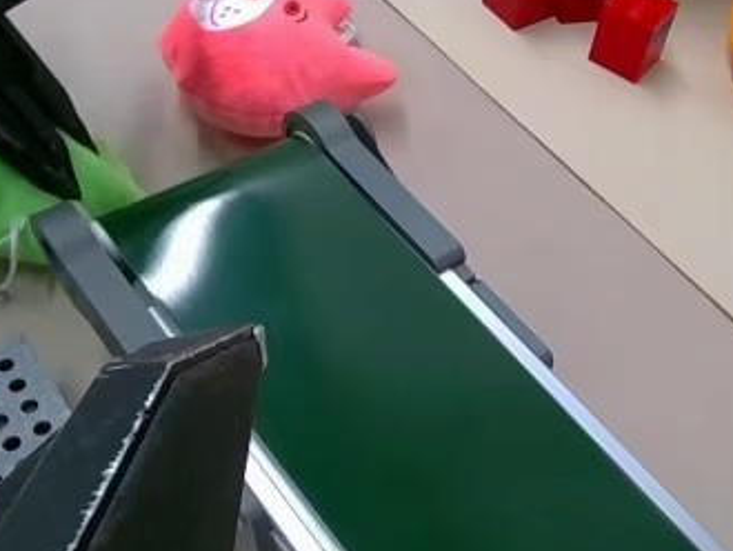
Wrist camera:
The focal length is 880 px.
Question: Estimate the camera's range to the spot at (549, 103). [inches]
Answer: 17.8 inches

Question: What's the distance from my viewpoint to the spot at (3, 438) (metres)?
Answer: 0.287 metres

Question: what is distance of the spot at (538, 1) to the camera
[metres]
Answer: 0.477 metres

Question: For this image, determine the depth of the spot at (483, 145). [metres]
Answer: 0.431 metres

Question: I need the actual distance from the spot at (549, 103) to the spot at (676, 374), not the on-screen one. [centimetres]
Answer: 16.7 centimetres

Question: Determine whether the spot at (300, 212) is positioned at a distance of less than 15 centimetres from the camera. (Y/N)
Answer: N

